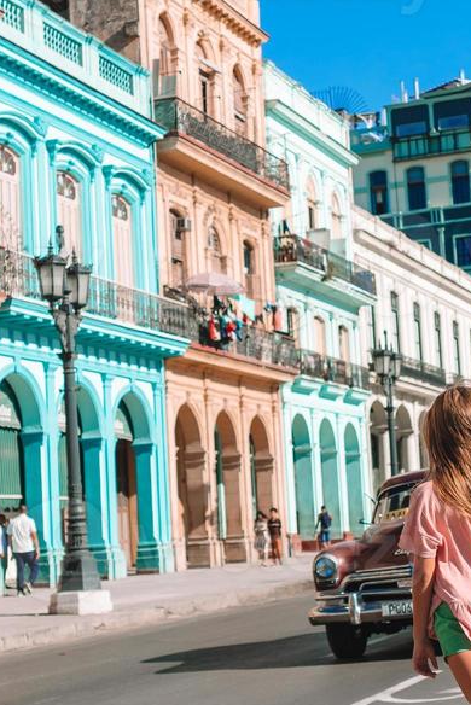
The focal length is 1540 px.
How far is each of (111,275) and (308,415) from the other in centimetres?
1304

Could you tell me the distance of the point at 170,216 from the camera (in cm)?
3643

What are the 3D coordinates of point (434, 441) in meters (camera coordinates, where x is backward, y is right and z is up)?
(-5.65, 0.73, -0.33)

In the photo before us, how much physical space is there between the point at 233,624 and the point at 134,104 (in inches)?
692

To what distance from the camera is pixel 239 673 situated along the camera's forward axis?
43.1 ft

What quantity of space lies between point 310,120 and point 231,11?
7677 millimetres

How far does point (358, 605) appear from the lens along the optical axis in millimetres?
13409

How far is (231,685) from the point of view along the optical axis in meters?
12.2

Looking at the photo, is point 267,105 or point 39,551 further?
point 267,105

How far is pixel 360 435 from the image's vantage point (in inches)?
1941

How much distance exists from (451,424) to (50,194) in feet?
82.8

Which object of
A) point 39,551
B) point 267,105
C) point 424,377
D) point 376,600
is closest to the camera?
point 376,600

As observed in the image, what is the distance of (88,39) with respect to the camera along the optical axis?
3237cm

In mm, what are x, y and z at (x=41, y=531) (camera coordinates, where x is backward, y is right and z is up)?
(-28367, -3520, -3254)

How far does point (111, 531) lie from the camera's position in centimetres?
3112

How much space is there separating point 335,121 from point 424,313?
11.4m

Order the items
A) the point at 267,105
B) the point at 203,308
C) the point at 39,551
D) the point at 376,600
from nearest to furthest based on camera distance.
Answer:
the point at 376,600, the point at 39,551, the point at 203,308, the point at 267,105

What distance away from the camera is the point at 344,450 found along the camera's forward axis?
4814 centimetres

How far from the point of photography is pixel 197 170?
37.8 metres

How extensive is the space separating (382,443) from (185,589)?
27.9 m

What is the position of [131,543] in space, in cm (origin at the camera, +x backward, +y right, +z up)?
(-3426, -229, -420)

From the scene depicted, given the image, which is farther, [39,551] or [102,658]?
[39,551]

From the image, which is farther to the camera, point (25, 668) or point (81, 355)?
point (81, 355)
